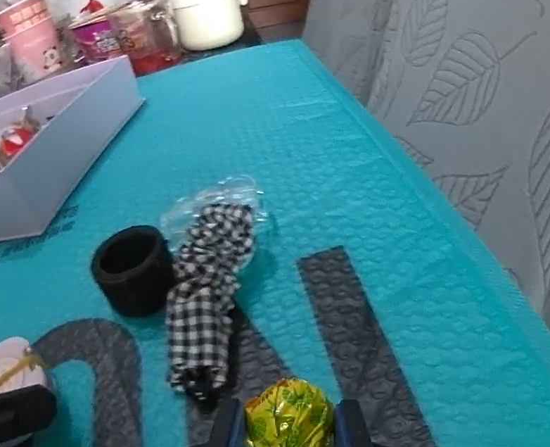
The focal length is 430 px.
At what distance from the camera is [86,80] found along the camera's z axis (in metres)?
0.435

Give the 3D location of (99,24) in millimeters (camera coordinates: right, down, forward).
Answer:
(-243, -289, 531)

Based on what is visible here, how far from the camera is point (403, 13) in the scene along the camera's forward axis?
17.67 inches

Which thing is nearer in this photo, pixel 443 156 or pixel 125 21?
pixel 443 156

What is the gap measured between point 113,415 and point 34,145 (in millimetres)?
215

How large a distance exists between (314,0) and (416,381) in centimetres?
94.4

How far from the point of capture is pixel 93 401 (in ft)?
0.548

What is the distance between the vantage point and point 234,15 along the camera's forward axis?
0.580 metres

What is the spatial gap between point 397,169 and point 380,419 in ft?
0.499

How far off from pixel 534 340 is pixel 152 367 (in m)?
0.158

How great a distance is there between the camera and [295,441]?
0.099 metres

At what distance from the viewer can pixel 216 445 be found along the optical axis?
87 millimetres

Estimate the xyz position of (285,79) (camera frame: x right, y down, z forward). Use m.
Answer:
(0.009, -0.136, 0.391)

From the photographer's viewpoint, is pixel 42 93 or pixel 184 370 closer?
pixel 184 370

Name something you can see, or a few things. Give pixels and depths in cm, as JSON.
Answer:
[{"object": "yellow-wrapped lollipop", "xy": [289, 412], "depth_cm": 10.4}]

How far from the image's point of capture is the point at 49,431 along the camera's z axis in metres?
0.157

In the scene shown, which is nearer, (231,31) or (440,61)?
(440,61)

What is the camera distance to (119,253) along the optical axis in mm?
213
